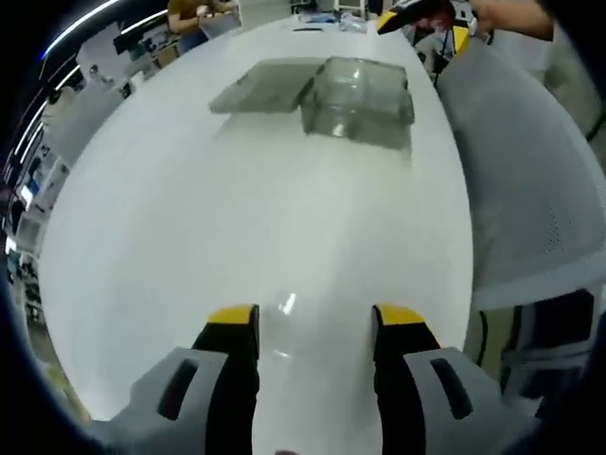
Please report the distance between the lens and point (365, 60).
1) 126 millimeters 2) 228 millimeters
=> 2)
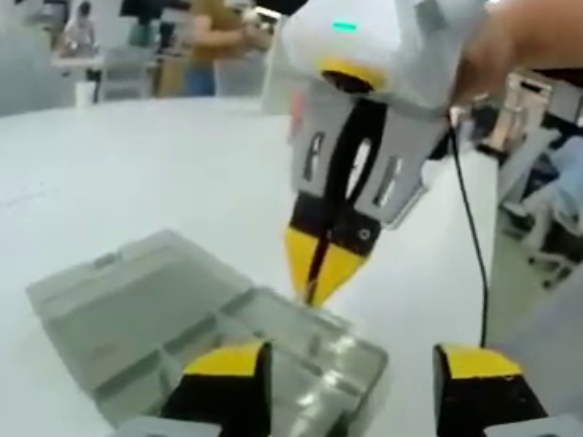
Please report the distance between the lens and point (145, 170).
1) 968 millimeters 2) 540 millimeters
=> 2)
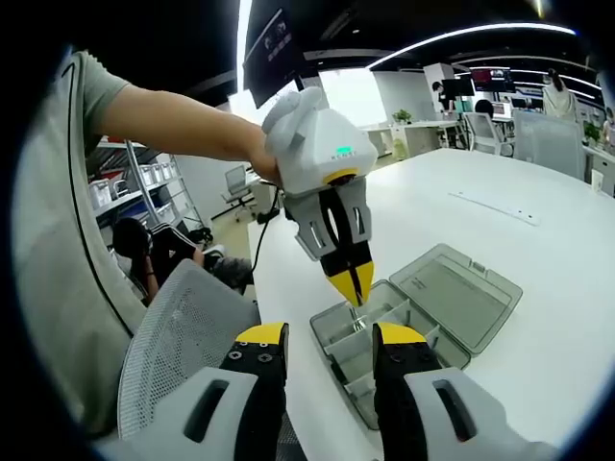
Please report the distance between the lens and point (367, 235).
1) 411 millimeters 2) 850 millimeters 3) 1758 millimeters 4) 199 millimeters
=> 4)
